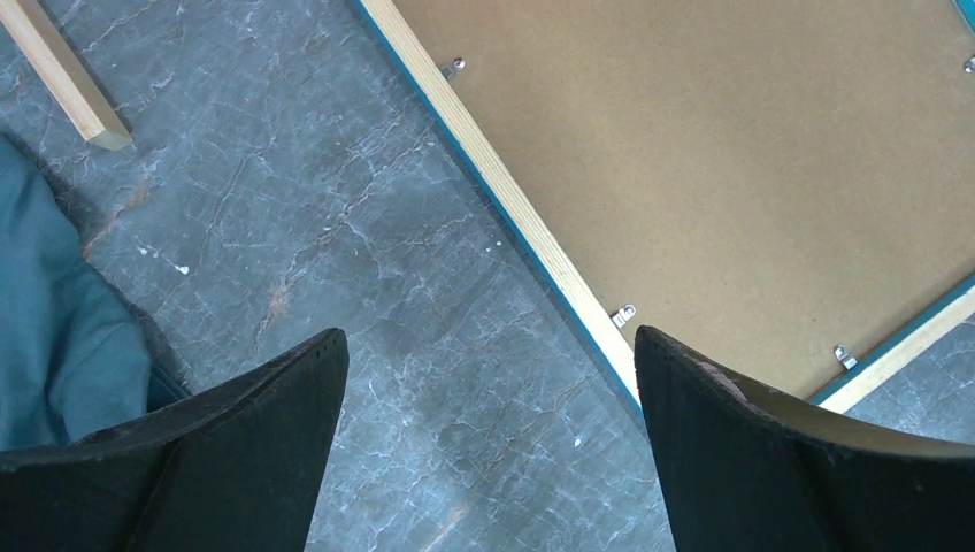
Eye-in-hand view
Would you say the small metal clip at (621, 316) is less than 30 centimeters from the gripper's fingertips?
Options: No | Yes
Yes
